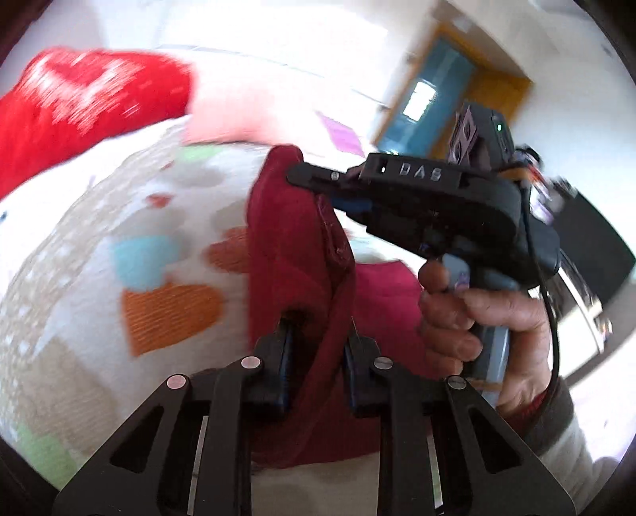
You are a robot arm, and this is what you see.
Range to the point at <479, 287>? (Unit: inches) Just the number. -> 4.0
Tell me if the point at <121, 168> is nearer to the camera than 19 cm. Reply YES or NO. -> NO
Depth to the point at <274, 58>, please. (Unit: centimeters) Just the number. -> 138.5
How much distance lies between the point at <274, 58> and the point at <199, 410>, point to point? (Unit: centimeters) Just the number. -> 210.1
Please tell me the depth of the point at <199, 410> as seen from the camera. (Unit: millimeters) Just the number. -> 61
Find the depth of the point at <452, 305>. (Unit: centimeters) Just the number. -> 11.0
